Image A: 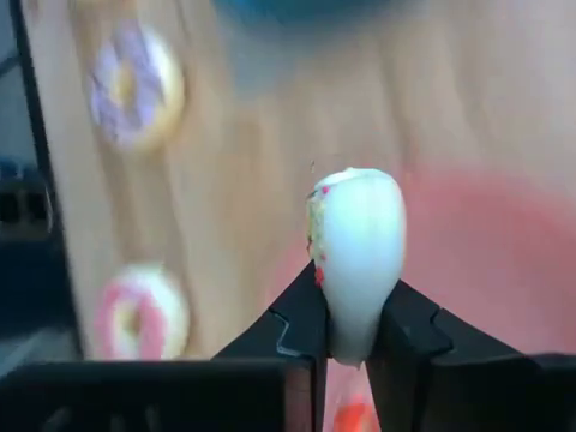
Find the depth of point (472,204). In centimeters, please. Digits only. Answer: 20.9
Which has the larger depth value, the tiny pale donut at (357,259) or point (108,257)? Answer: point (108,257)
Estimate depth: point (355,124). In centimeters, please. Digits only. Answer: 23.9
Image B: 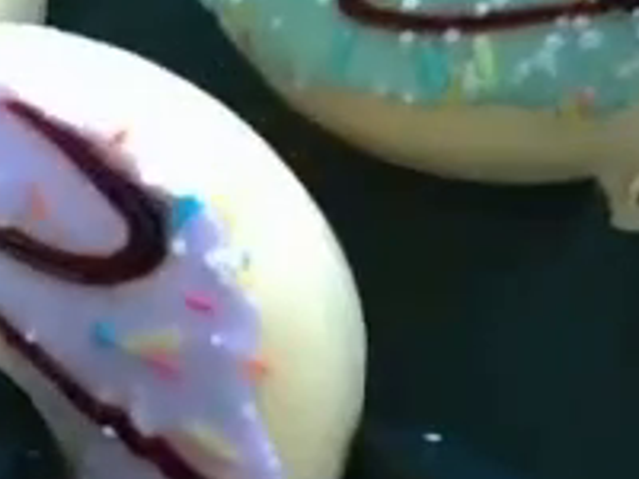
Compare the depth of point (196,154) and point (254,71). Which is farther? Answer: point (254,71)
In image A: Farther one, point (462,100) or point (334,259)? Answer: point (462,100)
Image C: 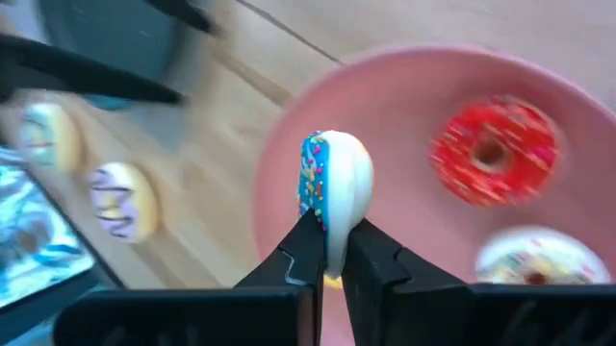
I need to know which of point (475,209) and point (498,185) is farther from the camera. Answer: point (475,209)
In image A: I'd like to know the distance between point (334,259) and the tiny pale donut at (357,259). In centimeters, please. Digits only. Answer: 0.5
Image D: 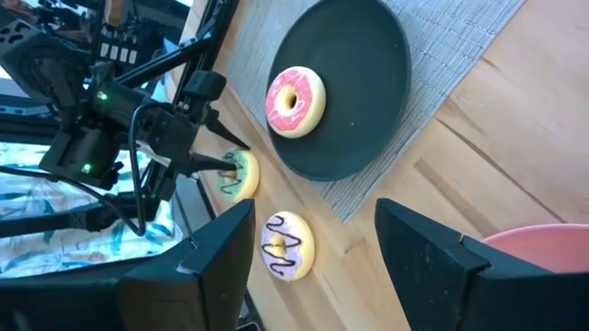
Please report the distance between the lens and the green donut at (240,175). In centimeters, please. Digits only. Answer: 43.5
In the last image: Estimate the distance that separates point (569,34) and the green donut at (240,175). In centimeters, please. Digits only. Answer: 36.6
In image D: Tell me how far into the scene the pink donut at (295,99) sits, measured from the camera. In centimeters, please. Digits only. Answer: 36.0
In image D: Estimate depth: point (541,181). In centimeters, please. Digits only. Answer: 20.7
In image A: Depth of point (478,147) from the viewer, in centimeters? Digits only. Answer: 20.7
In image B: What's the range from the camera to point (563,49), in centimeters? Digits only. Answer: 10.2
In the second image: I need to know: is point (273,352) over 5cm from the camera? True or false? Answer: true
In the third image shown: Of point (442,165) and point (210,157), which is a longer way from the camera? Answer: point (210,157)
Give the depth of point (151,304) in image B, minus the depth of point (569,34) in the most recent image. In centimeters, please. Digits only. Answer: -11.2
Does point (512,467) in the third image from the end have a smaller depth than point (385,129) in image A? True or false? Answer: true
